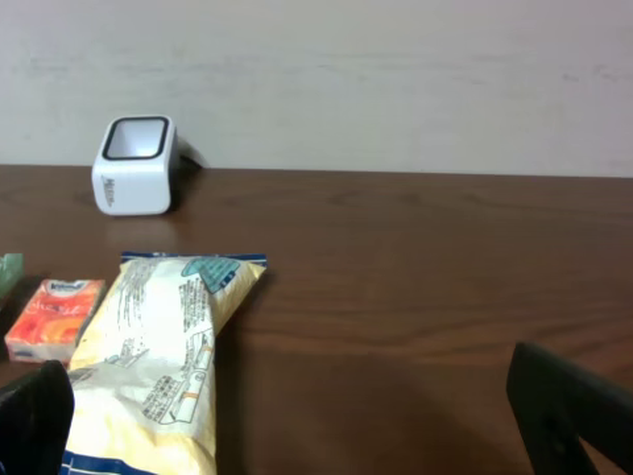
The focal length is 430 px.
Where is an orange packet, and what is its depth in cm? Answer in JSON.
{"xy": [62, 304], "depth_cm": 33.1}
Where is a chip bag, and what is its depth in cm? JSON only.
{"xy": [141, 364], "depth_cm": 26.2}
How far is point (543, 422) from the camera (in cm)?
8.0
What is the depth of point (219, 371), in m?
0.308
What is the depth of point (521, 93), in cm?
53.3
